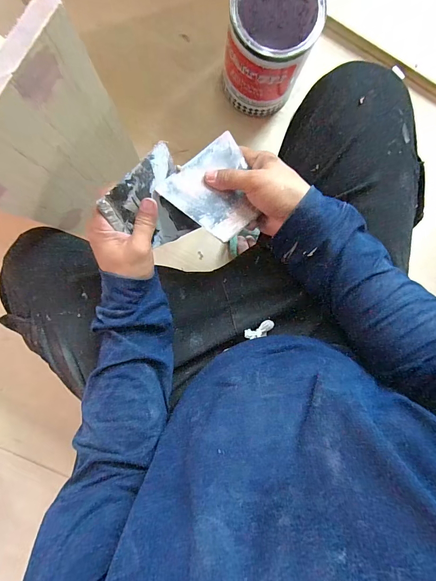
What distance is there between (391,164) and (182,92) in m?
0.561

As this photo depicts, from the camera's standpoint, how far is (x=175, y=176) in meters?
0.370

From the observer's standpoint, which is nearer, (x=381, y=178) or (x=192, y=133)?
(x=381, y=178)

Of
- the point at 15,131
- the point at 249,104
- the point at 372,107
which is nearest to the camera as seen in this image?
the point at 15,131

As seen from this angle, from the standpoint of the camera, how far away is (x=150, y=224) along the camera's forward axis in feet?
1.200

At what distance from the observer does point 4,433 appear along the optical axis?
0.751 meters

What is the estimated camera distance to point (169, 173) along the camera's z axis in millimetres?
369

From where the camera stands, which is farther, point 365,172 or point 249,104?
point 249,104

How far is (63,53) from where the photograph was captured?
29.2 centimetres

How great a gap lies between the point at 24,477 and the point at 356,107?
1.007 metres

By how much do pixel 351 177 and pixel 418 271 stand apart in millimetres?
587

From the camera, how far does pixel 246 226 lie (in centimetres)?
37.1

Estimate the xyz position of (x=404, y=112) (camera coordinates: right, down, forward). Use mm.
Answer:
(217, -207, 370)

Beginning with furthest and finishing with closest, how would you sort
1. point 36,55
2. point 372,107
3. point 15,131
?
1. point 372,107
2. point 15,131
3. point 36,55

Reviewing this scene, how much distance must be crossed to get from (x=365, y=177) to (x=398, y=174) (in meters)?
0.038

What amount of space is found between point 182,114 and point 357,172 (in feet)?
1.713

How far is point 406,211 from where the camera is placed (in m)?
0.388

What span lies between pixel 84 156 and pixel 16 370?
883 millimetres

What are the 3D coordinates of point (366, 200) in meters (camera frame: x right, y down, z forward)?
(0.178, -0.108, 0.380)

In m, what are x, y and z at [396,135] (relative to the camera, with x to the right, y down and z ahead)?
(0.205, -0.178, 0.365)

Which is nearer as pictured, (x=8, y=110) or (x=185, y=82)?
(x=8, y=110)

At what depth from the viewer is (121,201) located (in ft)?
1.177

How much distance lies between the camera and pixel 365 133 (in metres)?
0.364
